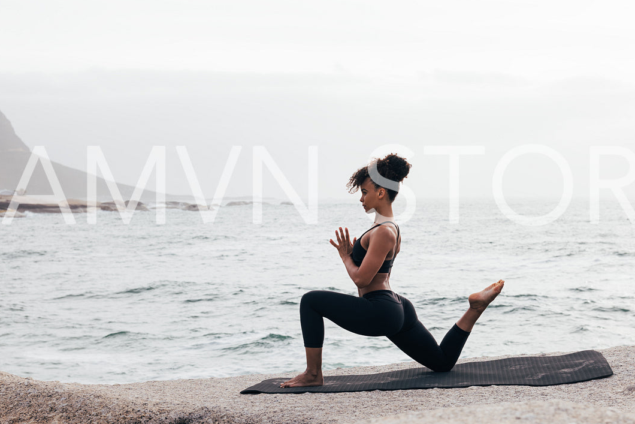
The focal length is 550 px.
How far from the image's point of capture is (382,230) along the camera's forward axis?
171 inches

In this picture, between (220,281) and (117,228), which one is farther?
(117,228)

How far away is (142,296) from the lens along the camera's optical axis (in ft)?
46.6

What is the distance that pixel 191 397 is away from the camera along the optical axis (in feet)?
15.9

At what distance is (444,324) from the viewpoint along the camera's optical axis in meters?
9.97

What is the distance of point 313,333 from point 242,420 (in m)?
0.95

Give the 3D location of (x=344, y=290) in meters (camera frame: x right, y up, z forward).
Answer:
(0.73, -2.07, 14.63)

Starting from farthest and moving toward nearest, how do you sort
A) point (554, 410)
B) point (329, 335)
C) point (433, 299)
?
point (433, 299) → point (329, 335) → point (554, 410)

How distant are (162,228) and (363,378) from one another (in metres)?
50.2

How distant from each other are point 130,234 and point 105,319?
33.2m

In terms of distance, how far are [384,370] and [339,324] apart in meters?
1.38

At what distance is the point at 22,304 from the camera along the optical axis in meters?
13.1

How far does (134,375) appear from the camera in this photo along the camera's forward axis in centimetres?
776

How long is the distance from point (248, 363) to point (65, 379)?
234 centimetres

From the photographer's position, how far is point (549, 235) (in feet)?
113

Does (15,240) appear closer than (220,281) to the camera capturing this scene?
No

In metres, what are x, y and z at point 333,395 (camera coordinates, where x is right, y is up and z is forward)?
(0.14, -1.47, 4.50)

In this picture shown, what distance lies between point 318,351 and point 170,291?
10849 millimetres

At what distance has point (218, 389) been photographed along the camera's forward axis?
5.21 metres

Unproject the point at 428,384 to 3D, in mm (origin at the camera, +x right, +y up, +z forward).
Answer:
(927, -1435, 4592)

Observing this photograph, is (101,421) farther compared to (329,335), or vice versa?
(329,335)

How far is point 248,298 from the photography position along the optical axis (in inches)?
523

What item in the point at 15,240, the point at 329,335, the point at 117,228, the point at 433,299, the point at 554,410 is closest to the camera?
the point at 554,410
